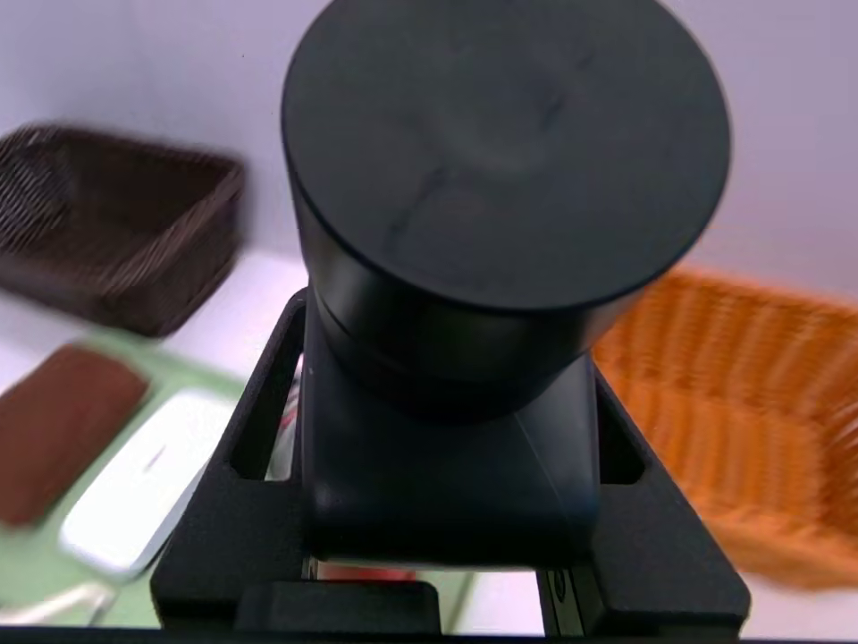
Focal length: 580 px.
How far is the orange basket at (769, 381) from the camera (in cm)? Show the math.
Physical span ≈ 17.8 cm
Edges: (757, 573), (770, 289)
Span in the image = √((770 − 757)² + (573 − 289)²) = 284 px
Distance from the camera = focal length × physical span ÷ span in the image = 580 × 17.8 ÷ 284 = 36.4 cm
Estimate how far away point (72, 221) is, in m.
0.658
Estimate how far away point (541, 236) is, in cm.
5.0
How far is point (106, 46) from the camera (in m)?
0.526
